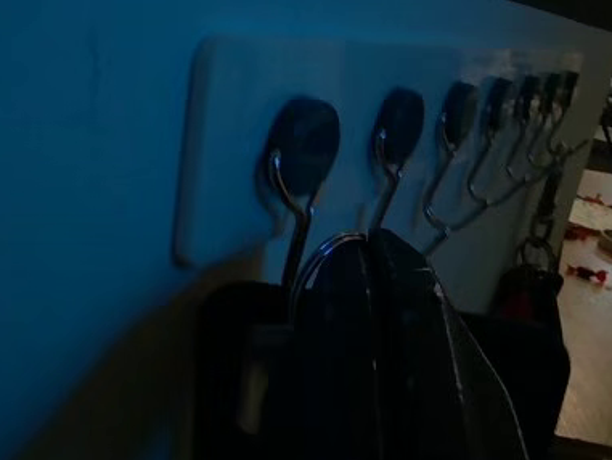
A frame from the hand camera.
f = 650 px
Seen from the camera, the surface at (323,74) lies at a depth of 10.8 cm.
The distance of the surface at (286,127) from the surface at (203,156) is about 1.7 cm.
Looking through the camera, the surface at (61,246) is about 7.9 cm away.
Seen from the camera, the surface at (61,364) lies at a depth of 8.6 cm.
